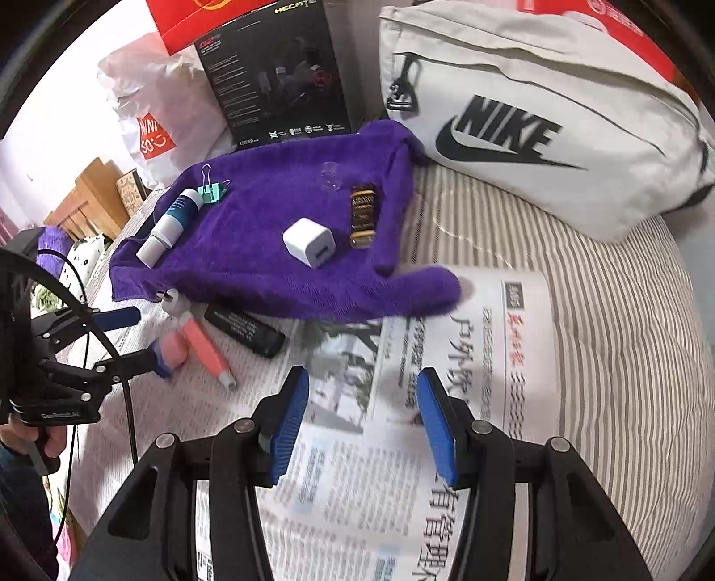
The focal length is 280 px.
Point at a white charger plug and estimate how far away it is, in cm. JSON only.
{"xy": [309, 241], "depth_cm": 19.1}
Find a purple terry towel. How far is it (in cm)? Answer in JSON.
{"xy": [232, 255], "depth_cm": 23.9}
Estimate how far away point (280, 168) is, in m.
0.303
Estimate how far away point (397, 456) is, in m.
0.135
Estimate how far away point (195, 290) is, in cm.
20.1
